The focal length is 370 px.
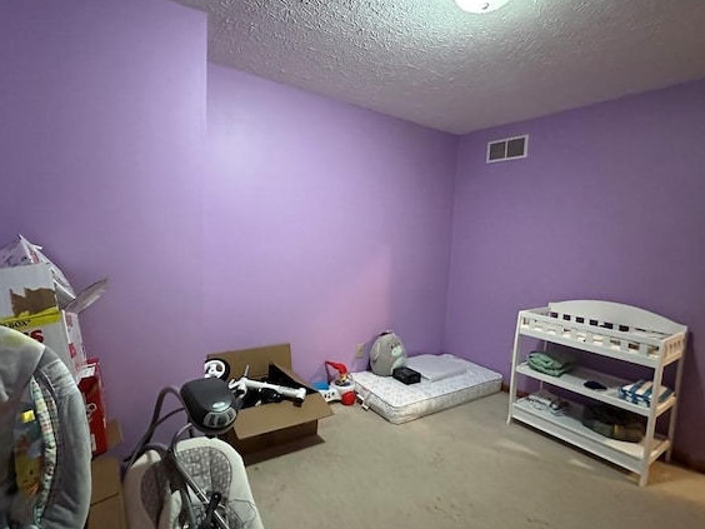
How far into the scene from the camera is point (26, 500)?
593 millimetres

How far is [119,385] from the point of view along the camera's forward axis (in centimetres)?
146

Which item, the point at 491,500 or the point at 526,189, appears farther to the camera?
the point at 526,189

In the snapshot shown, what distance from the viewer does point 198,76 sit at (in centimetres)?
154

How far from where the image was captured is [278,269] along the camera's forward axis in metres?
2.47

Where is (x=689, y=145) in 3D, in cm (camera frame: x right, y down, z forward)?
(190, -67, 213)

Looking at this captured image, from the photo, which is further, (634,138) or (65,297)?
(634,138)

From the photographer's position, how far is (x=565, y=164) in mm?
2642

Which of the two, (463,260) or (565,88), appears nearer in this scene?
(565,88)

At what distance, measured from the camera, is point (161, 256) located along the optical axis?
152 cm

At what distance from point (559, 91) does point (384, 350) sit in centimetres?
210

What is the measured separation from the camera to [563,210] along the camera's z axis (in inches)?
105

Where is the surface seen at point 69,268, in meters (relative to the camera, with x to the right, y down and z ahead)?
(-1.05, 0.02, 1.34)

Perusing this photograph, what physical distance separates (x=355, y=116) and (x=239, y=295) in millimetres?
1524

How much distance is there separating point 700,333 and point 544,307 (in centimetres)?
86

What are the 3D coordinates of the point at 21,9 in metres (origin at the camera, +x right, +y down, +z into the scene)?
(-1.09, -0.84, 1.21)

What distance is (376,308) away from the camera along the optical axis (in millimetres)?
3003

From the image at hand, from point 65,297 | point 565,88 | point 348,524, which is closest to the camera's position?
point 65,297

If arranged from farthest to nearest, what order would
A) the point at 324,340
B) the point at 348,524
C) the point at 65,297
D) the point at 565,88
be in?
1. the point at 324,340
2. the point at 565,88
3. the point at 348,524
4. the point at 65,297

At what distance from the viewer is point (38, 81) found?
4.08 ft

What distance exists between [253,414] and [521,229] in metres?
2.37

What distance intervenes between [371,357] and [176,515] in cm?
186

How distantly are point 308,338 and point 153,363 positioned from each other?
1.25 meters
